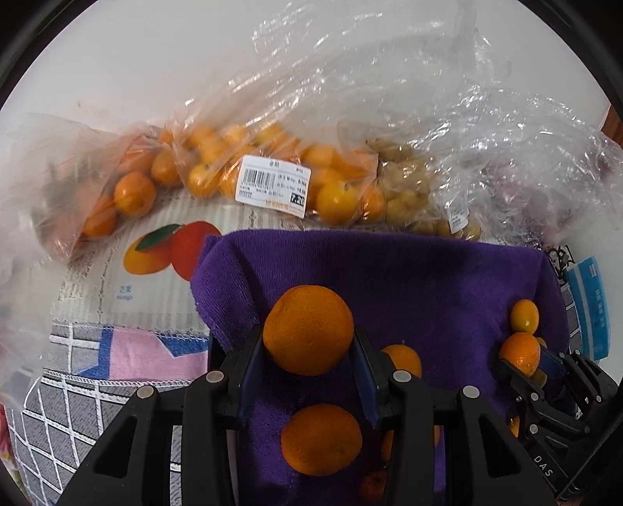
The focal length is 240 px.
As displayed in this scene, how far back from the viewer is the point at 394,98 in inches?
5.55

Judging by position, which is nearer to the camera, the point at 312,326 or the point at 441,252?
the point at 312,326

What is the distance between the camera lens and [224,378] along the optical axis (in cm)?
7.5

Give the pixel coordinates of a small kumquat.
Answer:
[525,316]

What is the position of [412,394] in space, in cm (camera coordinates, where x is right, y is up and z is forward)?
(3.4, -4.0, 6.5)

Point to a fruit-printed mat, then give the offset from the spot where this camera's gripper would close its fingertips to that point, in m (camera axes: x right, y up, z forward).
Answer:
(156, 253), offset (-0.114, 0.047, 0.024)

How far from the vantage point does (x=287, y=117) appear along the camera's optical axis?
0.15 m

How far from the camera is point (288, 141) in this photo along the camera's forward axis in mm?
157

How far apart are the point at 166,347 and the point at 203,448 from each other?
0.10 meters

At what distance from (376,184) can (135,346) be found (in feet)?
0.71

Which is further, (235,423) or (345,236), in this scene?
(345,236)

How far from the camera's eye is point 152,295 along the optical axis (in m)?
0.14

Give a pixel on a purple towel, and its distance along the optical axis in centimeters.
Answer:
(409, 273), 15.6 centimeters

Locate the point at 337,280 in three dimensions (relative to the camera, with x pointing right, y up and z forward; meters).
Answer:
(0.018, -0.006, 0.147)

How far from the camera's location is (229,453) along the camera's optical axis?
9.1 cm

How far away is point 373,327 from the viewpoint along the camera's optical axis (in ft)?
0.48

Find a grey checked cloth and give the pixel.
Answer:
(78, 409)

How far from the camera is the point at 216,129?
0.503 feet

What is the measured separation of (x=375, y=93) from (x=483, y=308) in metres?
0.19

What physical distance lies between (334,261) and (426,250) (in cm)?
6.6

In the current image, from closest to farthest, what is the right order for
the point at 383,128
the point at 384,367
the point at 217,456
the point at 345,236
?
the point at 217,456
the point at 384,367
the point at 345,236
the point at 383,128
